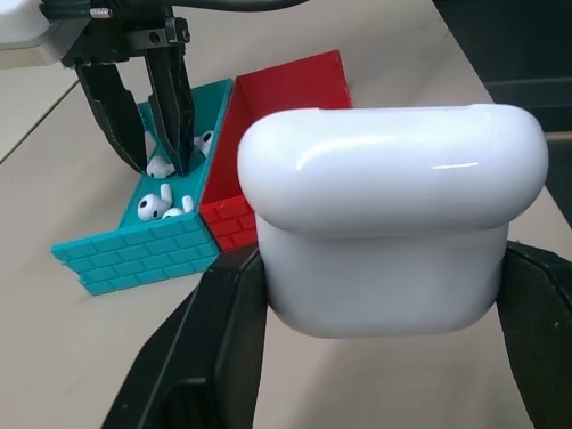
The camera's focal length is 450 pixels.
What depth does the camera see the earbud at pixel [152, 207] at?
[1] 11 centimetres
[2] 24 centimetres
2
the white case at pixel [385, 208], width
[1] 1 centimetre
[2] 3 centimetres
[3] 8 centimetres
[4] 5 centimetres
4
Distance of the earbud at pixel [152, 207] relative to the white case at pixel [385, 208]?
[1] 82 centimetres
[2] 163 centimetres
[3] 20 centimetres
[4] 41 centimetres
3
